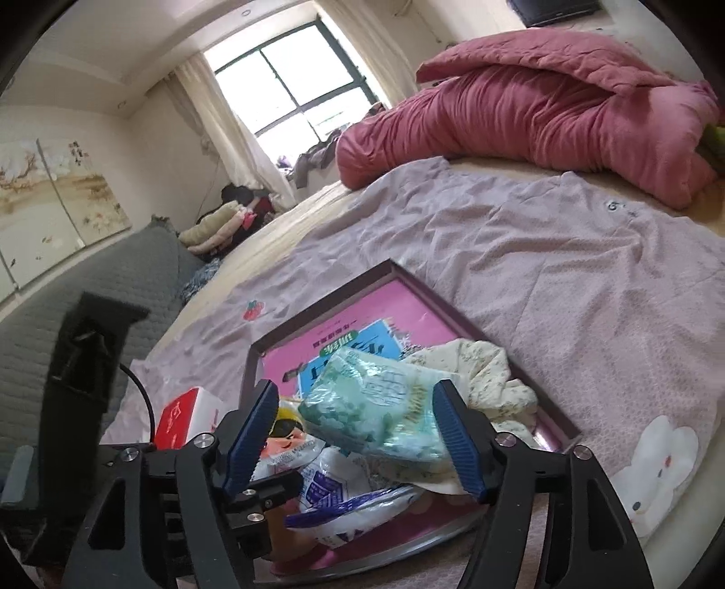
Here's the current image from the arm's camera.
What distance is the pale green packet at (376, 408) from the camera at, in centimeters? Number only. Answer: 12.8
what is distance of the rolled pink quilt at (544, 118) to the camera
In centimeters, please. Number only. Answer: 31.1
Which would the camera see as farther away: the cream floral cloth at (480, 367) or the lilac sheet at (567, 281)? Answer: lilac sheet
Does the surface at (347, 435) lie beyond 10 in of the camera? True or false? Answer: false
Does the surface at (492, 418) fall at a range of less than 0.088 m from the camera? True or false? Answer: false
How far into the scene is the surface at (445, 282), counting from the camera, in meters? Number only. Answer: 0.290
